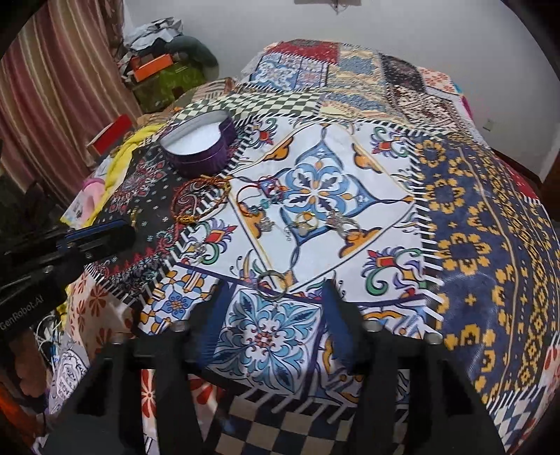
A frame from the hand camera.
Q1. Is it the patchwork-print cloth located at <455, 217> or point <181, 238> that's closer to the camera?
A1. patchwork-print cloth located at <455, 217>

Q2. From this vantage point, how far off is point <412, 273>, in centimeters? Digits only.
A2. 11.2

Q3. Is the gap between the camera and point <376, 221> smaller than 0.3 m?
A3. yep

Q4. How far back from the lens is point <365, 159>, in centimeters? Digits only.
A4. 19.6

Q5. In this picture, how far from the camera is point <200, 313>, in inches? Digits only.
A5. 3.5

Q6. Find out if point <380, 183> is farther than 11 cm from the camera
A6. yep

